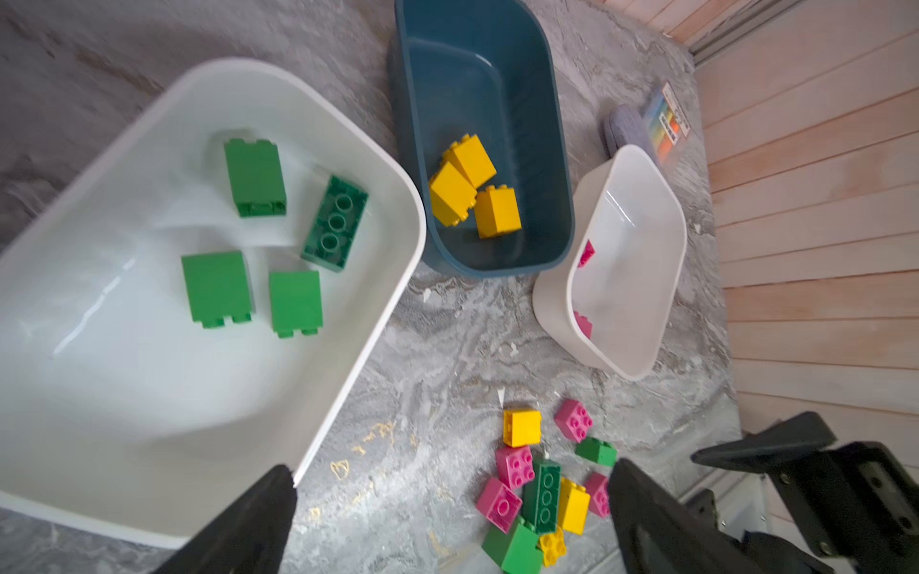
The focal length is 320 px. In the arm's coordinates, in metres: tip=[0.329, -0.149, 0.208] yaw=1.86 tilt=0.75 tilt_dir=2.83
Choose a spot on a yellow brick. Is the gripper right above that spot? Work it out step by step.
Yellow brick: pixel (496, 202)
Going straight down, the gripper lands at: (336, 392)
Offset right in the image ≈ 0.135 m
Offset up in the image ≈ 0.164 m
Image right, in the arm's axes = (cos(yaw), sin(yaw)) = (cos(1.86), sin(1.86)) = (-0.285, 0.958)
Image up, in the arm's axes = (-sin(yaw), cos(yaw)) = (-0.958, -0.285)
Move = offset right · image right + offset up · image up = 0.135 · (-0.285, 0.958) + 0.164 · (-0.958, -0.285) = (-0.196, 0.083) m
Goal = tip + move = (0.329, -0.149) + (-0.196, 0.083) = (0.133, -0.066) m
Length of the move = √((-0.196)² + 0.083²) = 0.213 m
Lined up (within 0.02 m)? 0.213 ≥ 0.02, so no
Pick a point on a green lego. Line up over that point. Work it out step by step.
Green lego: pixel (215, 271)
Going straight down, the gripper lands at: (336, 392)
Offset right in the image ≈ -0.082 m
Offset up in the image ≈ 0.080 m
Image right, in the arm's axes = (cos(yaw), sin(yaw)) = (cos(1.86), sin(1.86)) = (-0.285, 0.958)
Image up, in the arm's axes = (-sin(yaw), cos(yaw)) = (-0.958, -0.285)
Move = offset right · image right + offset up · image up = -0.082 · (-0.285, 0.958) + 0.080 · (-0.958, -0.285) = (-0.053, -0.101) m
Goal = tip + move = (0.329, -0.149) + (-0.053, -0.101) = (0.276, -0.250) m
Length of the move = √((-0.053)² + (-0.101)²) = 0.114 m
Lined up to begin with (within 0.02 m)? 0.114 ≥ 0.02, so no
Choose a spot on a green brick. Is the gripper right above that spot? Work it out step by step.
Green brick: pixel (541, 491)
Going straight down, the gripper lands at: (336, 392)
Offset right in the image ≈ 0.210 m
Offset up in the image ≈ -0.110 m
Image right, in the arm's axes = (cos(yaw), sin(yaw)) = (cos(1.86), sin(1.86)) = (-0.285, 0.958)
Image up, in the arm's axes = (-sin(yaw), cos(yaw)) = (-0.958, -0.285)
Move = offset right · image right + offset up · image up = 0.210 · (-0.285, 0.958) + (-0.110) · (-0.958, -0.285) = (0.046, 0.233) m
Goal = tip + move = (0.329, -0.149) + (0.046, 0.233) = (0.375, 0.084) m
Length of the move = √(0.046² + 0.233²) = 0.237 m
Lined up (within 0.02 m)? 0.237 ≥ 0.02, so no
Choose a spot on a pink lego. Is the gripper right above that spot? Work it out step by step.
Pink lego: pixel (499, 503)
Going straight down, the gripper lands at: (336, 392)
Offset right in the image ≈ 0.153 m
Offset up in the image ≈ -0.107 m
Image right, in the arm's axes = (cos(yaw), sin(yaw)) = (cos(1.86), sin(1.86)) = (-0.285, 0.958)
Image up, in the arm's axes = (-sin(yaw), cos(yaw)) = (-0.958, -0.285)
Move = offset right · image right + offset up · image up = 0.153 · (-0.285, 0.958) + (-0.107) · (-0.958, -0.285) = (0.059, 0.177) m
Goal = tip + move = (0.329, -0.149) + (0.059, 0.177) = (0.388, 0.028) m
Length of the move = √(0.059² + 0.177²) = 0.187 m
Lined up (within 0.02 m)? 0.187 ≥ 0.02, so no
